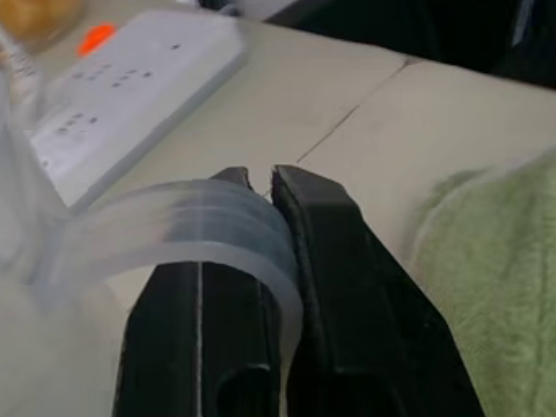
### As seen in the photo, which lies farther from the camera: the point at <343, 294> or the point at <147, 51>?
the point at <147, 51>

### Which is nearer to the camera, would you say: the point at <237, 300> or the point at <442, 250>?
the point at <237, 300>

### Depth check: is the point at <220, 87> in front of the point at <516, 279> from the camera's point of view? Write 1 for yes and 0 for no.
0

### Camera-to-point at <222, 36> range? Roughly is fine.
0.36 m

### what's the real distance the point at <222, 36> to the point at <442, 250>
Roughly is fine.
0.22 m

